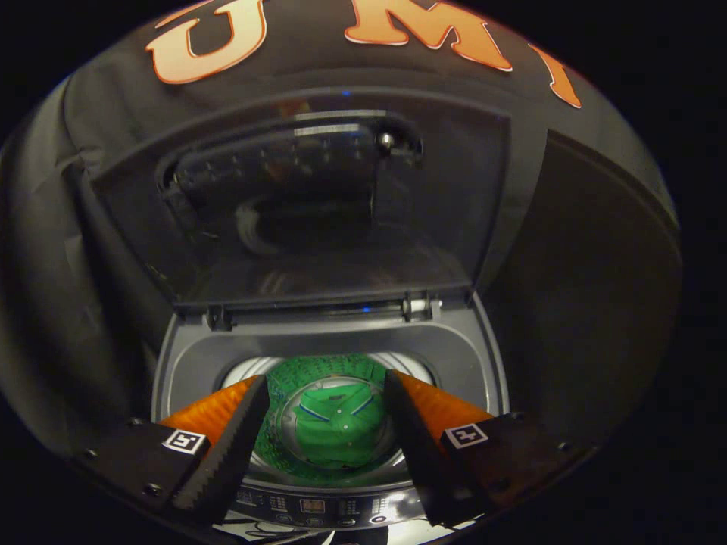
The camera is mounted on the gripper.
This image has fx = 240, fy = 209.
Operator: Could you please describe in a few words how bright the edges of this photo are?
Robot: Very dark, almost black
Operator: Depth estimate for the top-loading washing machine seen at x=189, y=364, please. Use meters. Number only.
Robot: 0.209
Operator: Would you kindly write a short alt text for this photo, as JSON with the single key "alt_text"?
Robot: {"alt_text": "Wide-angle view of a two-fingered gripper above a top-loading washing machine with green fabric inside"}
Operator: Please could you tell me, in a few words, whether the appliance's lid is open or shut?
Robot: Open, tilted up
